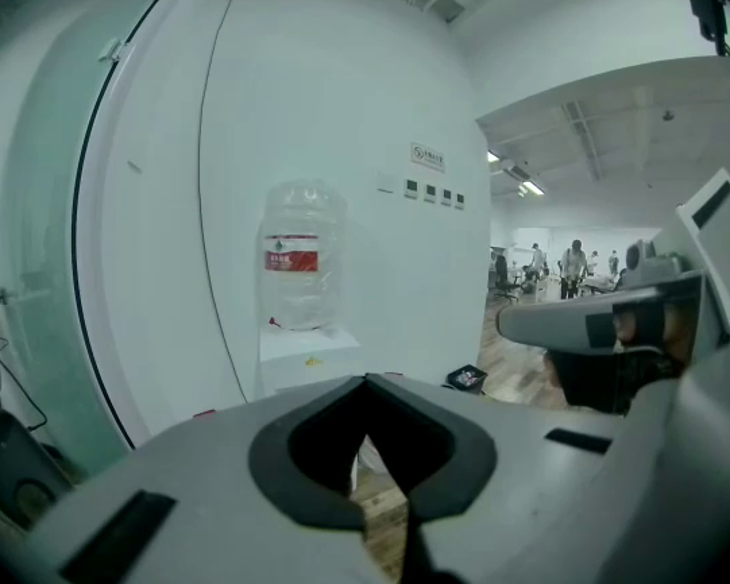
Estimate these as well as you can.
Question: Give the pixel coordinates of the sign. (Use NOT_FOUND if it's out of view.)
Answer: (x=427, y=158)

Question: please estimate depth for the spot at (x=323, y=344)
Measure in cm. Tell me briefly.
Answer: 60.4 cm or so.

